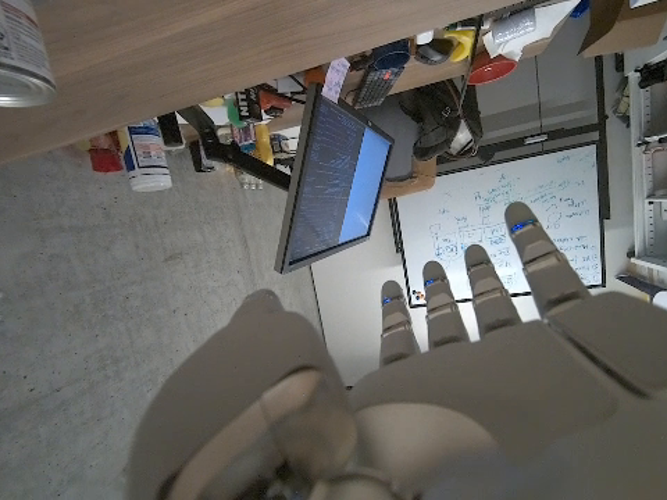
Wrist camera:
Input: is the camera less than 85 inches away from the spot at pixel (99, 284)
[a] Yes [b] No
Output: a
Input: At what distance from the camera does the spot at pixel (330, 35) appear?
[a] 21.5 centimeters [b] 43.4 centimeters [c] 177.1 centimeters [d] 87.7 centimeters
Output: b
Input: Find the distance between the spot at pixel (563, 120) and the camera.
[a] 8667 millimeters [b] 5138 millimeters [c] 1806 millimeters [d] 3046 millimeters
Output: c
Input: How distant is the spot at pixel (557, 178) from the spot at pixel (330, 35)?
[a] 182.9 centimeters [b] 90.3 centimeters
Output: a
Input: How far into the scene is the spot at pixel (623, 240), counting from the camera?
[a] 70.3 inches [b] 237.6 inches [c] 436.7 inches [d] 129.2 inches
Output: a
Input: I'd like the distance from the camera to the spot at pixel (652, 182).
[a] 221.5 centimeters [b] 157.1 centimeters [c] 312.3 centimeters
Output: b
